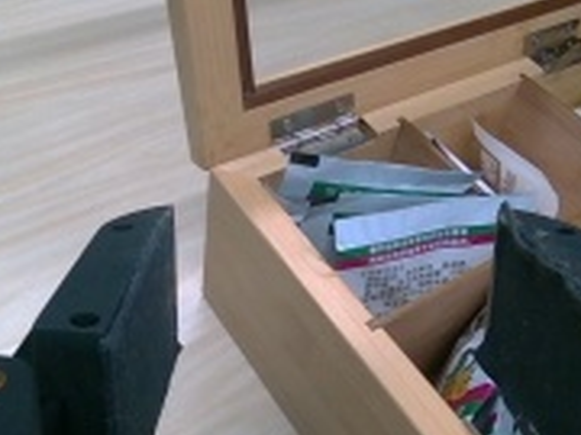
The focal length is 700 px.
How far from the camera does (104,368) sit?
73mm

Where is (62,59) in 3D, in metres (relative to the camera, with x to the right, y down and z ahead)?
(-0.129, -0.089, 0.396)

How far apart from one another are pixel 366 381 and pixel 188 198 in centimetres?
16.1

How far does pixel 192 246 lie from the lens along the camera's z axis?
31.4 centimetres

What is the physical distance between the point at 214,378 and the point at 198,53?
12.4cm

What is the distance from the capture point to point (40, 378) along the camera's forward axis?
0.074m

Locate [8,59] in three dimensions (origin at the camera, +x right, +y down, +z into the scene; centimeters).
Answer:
(-15.8, -8.8, 39.0)

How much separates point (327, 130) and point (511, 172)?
2.99 inches

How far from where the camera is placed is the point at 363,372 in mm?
201

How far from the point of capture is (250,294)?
0.253 metres

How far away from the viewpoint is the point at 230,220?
9.63 inches

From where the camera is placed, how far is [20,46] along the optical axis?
39.9cm

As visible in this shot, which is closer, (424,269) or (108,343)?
(108,343)

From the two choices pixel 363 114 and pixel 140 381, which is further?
pixel 363 114

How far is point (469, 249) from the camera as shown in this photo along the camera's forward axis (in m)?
0.233

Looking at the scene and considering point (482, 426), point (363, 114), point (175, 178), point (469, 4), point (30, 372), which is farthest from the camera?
point (175, 178)

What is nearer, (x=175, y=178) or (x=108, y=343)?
(x=108, y=343)

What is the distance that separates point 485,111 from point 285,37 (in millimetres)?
99

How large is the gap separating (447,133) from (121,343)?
23.6cm

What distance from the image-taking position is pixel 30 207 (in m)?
0.318

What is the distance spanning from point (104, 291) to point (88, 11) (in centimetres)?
39.0

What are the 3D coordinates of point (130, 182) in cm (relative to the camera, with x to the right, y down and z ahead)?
(-7.7, -1.7, 33.7)

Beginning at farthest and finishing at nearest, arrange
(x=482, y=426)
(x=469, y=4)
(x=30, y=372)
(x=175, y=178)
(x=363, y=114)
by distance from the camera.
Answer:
(x=175, y=178) → (x=469, y=4) → (x=363, y=114) → (x=482, y=426) → (x=30, y=372)
